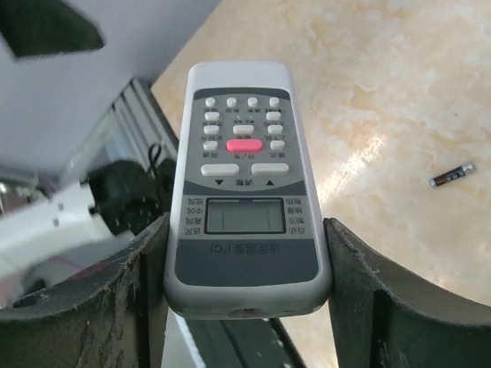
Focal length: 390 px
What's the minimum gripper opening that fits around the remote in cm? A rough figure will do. 5
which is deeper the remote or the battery battery
